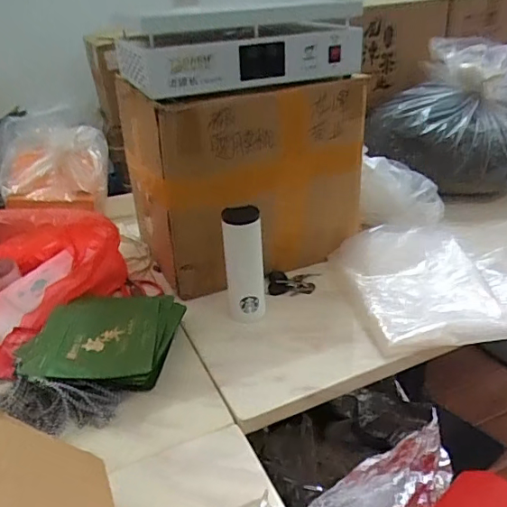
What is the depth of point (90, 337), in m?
0.845
